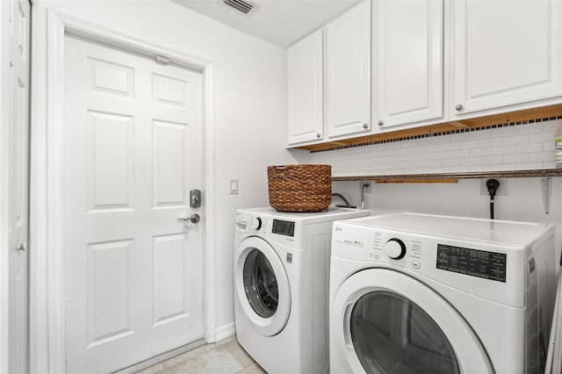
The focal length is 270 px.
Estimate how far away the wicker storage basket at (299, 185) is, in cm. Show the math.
Endpoints: (267, 188), (332, 188)
True size ≈ 39.3 cm
Apparent size = 332 - 267 = 65 px
Distance = focal length × true size / apparent size = 270 × 39.3 / 65 = 163.2 cm
